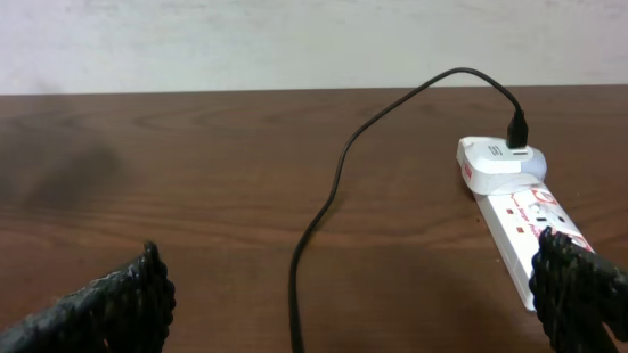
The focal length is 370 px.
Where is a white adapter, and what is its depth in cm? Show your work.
Location: (503, 174)
Endpoints: (489, 228), (553, 198)
Size in the image = √((553 − 489)² + (228 − 198)²) = 71 px
True size ≈ 6.5 cm
Distance = focal length × true size ÷ size in the image = 370 × 6.5 ÷ 71 = 33.9 cm
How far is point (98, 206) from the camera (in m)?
0.379
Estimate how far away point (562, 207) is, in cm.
32.5
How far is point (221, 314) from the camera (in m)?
0.270
